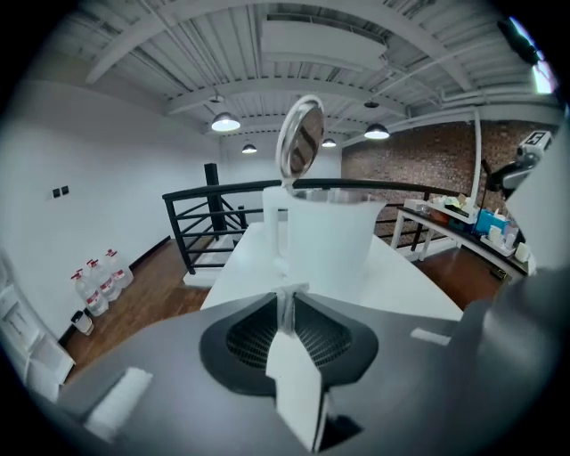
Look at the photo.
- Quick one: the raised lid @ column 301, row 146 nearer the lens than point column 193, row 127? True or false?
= true
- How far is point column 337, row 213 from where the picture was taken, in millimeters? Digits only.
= 149
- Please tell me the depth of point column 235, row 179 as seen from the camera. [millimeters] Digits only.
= 6177
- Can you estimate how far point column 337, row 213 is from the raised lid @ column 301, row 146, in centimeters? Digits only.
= 10.3
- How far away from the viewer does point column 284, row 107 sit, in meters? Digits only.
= 3.176
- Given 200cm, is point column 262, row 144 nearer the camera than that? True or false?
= false
